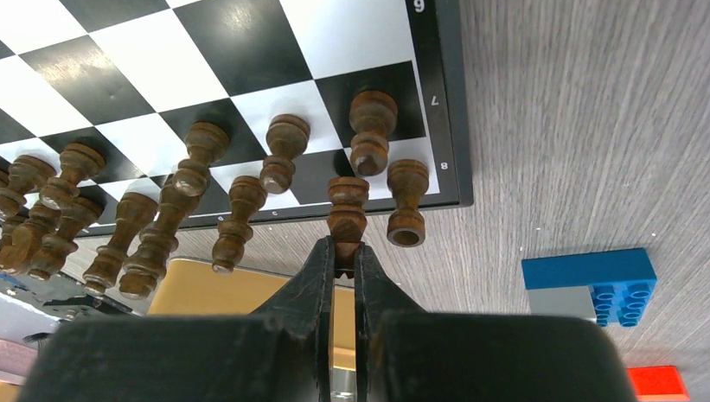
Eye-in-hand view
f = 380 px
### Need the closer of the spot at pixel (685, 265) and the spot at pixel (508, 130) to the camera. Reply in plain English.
The spot at pixel (685, 265) and the spot at pixel (508, 130) differ in depth, and the closer of them is the spot at pixel (508, 130).

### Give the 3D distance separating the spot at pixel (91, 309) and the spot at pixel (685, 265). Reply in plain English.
The spot at pixel (685, 265) lies at a distance from the spot at pixel (91, 309) of about 48.8 centimetres.

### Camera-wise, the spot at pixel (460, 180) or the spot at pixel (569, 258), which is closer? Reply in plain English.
Measured from the camera, the closer of the spot at pixel (460, 180) and the spot at pixel (569, 258) is the spot at pixel (460, 180).

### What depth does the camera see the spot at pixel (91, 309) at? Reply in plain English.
From where the picture was taken, the spot at pixel (91, 309) is about 37.1 centimetres away.

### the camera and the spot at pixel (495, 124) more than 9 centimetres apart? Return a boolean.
True

